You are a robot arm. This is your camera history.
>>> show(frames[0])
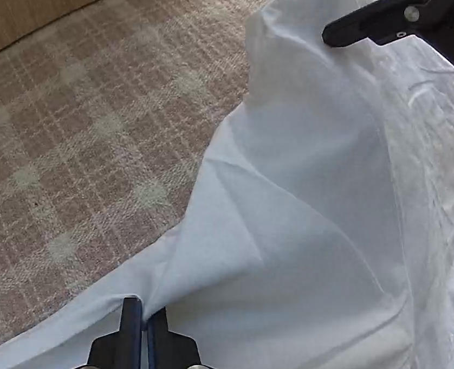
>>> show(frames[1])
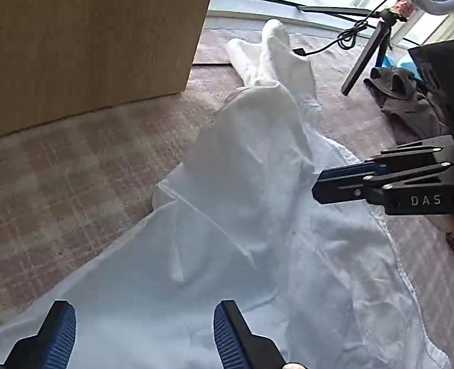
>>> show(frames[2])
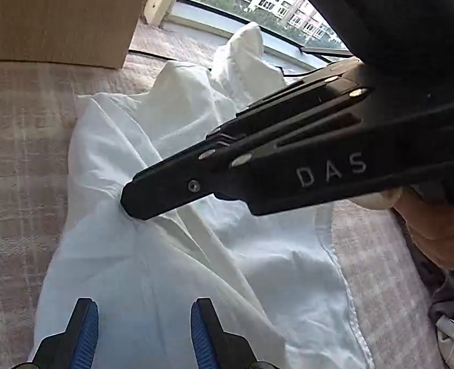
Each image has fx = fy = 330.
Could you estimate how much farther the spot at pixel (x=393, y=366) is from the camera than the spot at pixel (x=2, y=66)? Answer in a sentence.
With the spot at pixel (x=2, y=66) set to zero depth, the spot at pixel (x=393, y=366) sits at 5.5 cm.
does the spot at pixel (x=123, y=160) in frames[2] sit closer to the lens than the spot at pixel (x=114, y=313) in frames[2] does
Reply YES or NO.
NO
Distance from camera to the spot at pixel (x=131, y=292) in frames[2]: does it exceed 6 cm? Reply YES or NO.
YES
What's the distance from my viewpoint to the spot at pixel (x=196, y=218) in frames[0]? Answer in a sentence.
The spot at pixel (x=196, y=218) in frames[0] lies at roughly 12.3 cm from the camera.
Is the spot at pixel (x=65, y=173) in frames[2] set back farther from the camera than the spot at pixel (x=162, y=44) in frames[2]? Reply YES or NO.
NO
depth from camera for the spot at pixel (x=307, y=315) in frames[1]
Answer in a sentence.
The depth at the spot at pixel (x=307, y=315) in frames[1] is 23.8 cm.
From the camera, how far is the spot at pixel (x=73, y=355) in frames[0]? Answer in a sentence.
The spot at pixel (x=73, y=355) in frames[0] lies at roughly 10.6 cm from the camera.
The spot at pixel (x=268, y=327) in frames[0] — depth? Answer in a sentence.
Measured from the camera, the spot at pixel (x=268, y=327) in frames[0] is 12.5 cm away.
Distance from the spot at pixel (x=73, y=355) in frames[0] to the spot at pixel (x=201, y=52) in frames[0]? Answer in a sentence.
The Euclidean distance from the spot at pixel (x=201, y=52) in frames[0] to the spot at pixel (x=73, y=355) in frames[0] measures 16.3 cm.
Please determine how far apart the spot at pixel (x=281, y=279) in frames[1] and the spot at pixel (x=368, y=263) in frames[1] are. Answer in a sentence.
The 3D distance between the spot at pixel (x=281, y=279) in frames[1] and the spot at pixel (x=368, y=263) in frames[1] comes to 10.8 cm.
